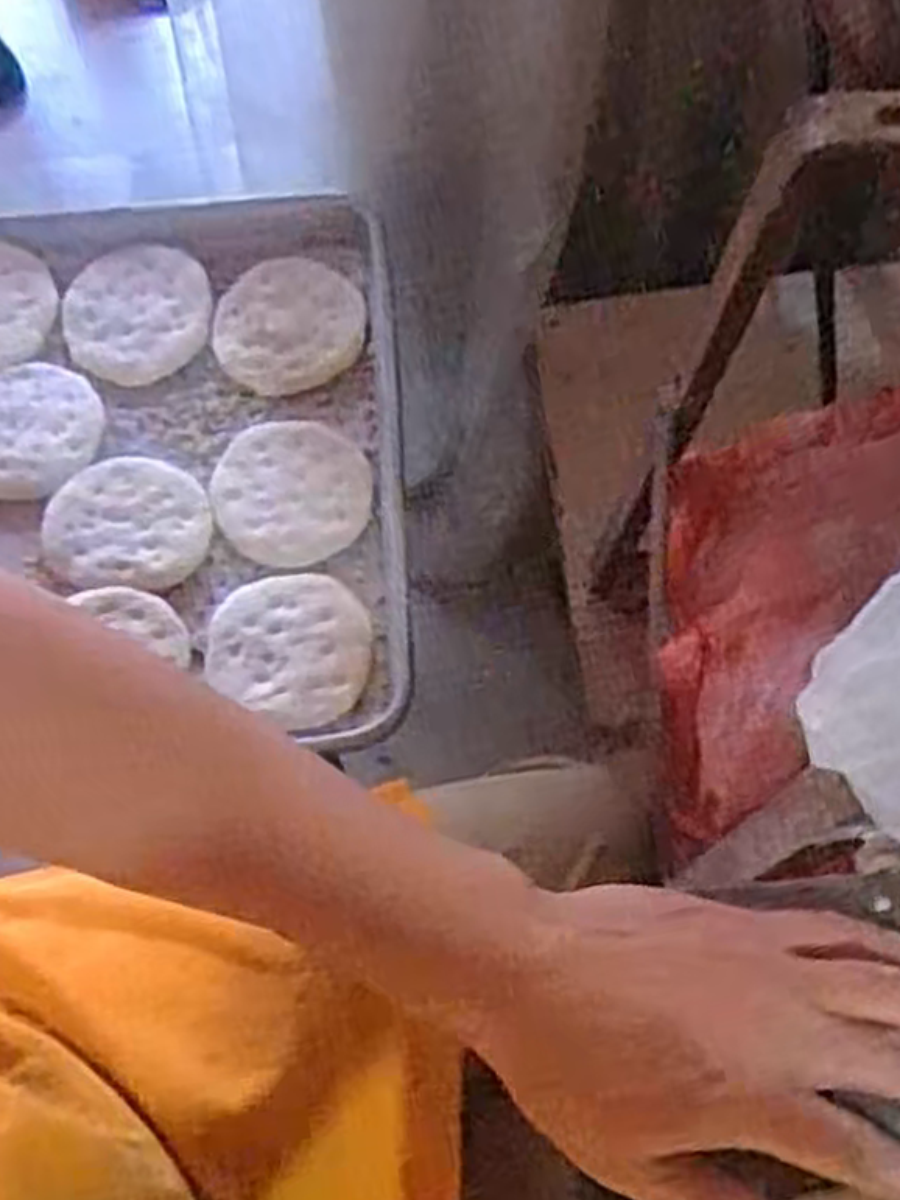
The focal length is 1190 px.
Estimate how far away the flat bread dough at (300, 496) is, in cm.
76.7
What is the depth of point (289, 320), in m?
0.801
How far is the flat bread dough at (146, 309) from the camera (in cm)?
82.8
